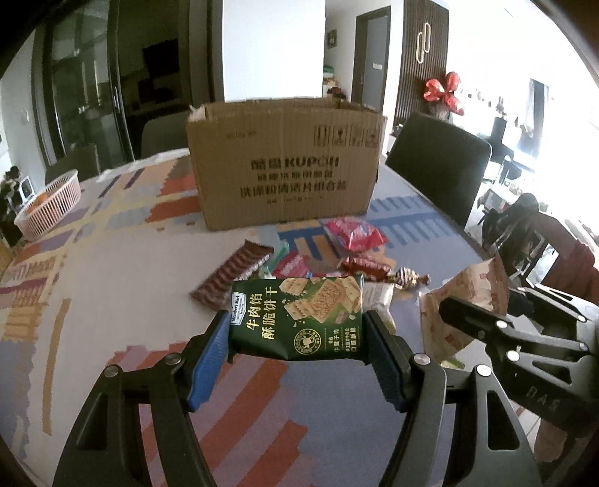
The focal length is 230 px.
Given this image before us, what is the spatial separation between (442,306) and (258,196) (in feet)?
0.747

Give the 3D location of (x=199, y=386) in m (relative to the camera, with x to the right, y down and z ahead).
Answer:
(-0.034, 0.046, 0.066)

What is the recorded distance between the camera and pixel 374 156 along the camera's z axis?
259 millimetres

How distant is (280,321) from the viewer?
11.4cm

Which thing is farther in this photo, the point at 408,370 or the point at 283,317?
the point at 283,317

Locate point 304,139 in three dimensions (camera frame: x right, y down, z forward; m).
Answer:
(0.008, -0.126, 0.229)

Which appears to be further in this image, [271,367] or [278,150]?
[278,150]

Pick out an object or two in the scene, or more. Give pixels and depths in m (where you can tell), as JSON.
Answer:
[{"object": "patterned table", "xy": [112, 262], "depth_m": 0.248}, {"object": "dark green cracker packet", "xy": [298, 318], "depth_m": 0.114}, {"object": "brown striped bar", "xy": [232, 275]}, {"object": "open cardboard box", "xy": [288, 169], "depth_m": 0.252}]

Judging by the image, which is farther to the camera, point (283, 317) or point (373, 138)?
point (373, 138)

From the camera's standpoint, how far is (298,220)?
313 mm

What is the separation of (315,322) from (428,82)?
9.254ft

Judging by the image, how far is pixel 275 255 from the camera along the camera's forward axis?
0.865 ft

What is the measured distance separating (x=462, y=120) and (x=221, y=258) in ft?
12.102

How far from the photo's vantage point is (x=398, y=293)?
0.745 ft

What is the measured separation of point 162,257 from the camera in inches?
10.15

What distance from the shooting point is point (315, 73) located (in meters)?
1.083

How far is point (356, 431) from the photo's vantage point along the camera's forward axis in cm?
13.1

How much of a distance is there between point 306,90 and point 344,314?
1.479 meters
